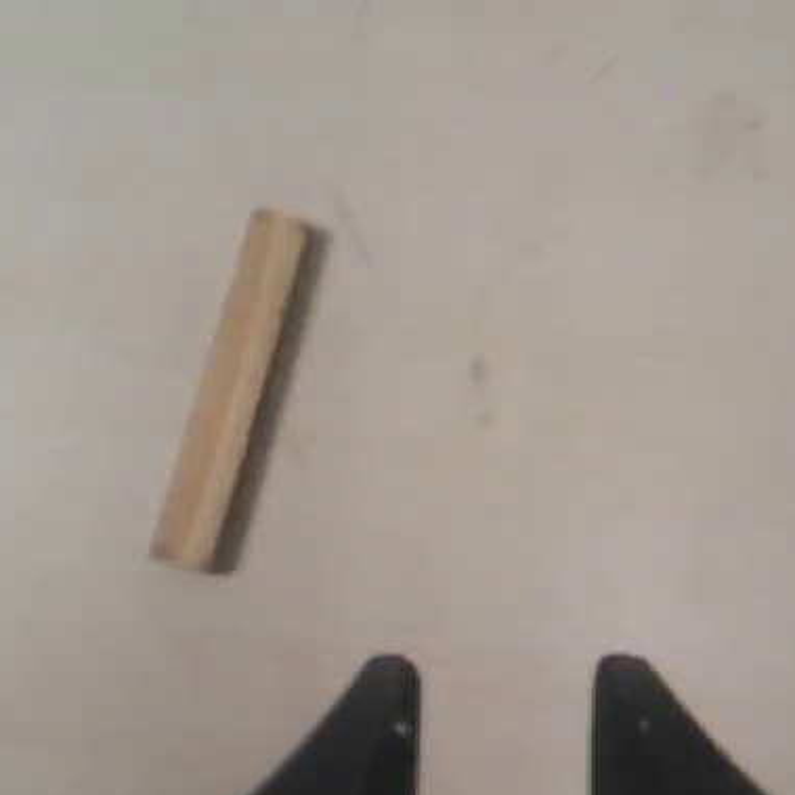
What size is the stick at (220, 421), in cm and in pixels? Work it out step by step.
Actual span ~ 10.5 cm
Endpoints: (179, 564), (280, 215)
Apparent span = sqrt((280 - 179)**2 + (564 - 215)**2) = 363 px
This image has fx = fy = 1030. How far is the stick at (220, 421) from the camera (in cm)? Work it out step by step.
Depth = focal length * actual span / apparent span = 1030 * 10.5 / 363 = 29.8 cm
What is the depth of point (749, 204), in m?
0.320
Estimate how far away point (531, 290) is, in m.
0.312
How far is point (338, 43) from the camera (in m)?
0.327
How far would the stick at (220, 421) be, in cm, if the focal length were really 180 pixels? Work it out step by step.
Depth = focal length * actual span / apparent span = 180 * 10.5 / 363 = 5.2 cm
